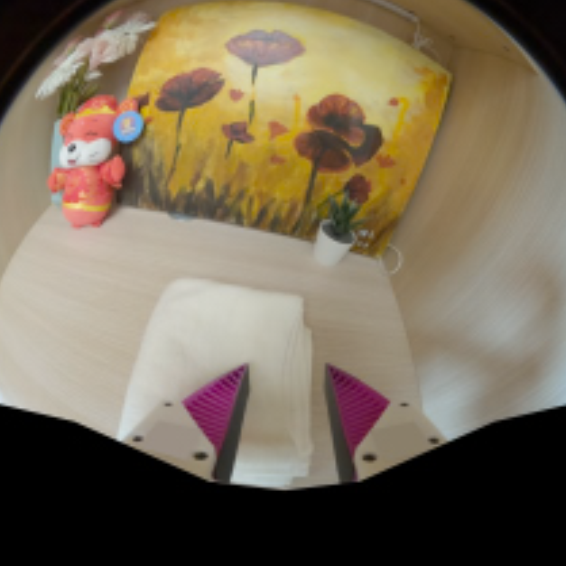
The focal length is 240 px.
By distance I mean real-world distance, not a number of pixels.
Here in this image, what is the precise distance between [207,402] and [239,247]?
26.8 centimetres

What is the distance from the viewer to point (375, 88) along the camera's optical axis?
22.6 centimetres

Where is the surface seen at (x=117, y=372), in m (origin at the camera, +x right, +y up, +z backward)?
(-0.172, -0.095, -0.188)

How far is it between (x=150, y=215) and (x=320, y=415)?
38.8 centimetres

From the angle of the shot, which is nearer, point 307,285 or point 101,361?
point 101,361

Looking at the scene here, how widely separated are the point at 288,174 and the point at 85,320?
1.117 ft

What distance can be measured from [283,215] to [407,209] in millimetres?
219

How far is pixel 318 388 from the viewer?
24.3 cm

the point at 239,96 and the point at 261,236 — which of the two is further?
the point at 261,236

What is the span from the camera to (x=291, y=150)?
0.972ft

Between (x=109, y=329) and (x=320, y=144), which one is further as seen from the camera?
(x=320, y=144)

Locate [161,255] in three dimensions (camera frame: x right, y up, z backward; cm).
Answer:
(-17.1, 3.7, -30.0)

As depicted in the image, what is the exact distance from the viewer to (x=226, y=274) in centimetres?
30.9

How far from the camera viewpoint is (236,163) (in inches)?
12.09

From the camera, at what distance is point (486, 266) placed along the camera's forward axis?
190 mm

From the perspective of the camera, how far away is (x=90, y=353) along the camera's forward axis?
0.612 ft

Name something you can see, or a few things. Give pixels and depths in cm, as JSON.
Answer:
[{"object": "light wooden table", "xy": [85, 304], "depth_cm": 21.7}, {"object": "small potted plant", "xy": [339, 226], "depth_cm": 33.7}, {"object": "yellow ground", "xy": [293, 123], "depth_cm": 27.0}, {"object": "white towel", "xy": [239, 331], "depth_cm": 20.7}]

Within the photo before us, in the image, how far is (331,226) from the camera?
0.353 meters
